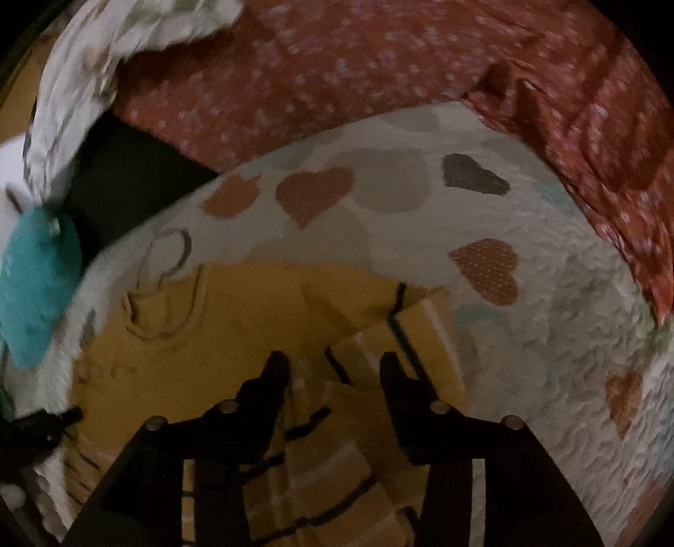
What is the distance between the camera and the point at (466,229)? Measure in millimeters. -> 195 mm
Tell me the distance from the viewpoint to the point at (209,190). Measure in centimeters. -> 34.2 cm
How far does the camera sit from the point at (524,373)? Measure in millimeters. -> 130 mm
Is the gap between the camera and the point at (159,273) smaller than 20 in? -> yes
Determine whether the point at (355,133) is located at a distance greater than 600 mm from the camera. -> no
